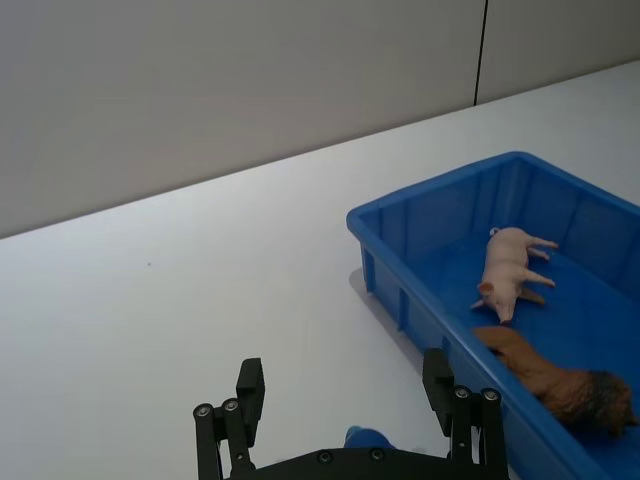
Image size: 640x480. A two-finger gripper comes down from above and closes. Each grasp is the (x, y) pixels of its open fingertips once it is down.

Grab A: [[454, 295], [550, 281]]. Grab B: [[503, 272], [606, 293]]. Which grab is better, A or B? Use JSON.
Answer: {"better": "A", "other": "finger_hits_object"}

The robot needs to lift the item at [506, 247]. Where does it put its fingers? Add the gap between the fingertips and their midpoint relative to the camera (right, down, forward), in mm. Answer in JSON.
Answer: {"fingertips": [[467, 272], [566, 295]], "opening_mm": 70, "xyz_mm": [147, 38, 299]}

